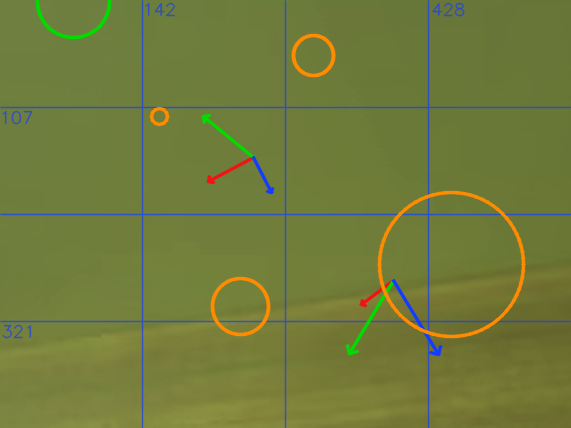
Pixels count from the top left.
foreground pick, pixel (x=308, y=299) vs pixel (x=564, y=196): pixel (x=564, y=196)
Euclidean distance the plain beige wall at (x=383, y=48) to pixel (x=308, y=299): 20.9 cm
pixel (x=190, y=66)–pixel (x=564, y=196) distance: 27.9 cm
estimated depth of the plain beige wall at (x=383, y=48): 57.9 cm
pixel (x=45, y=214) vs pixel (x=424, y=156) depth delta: 10.1 cm
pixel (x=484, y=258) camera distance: 62.0 cm
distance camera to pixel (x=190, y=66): 62.1 cm
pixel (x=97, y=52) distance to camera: 63.5 cm
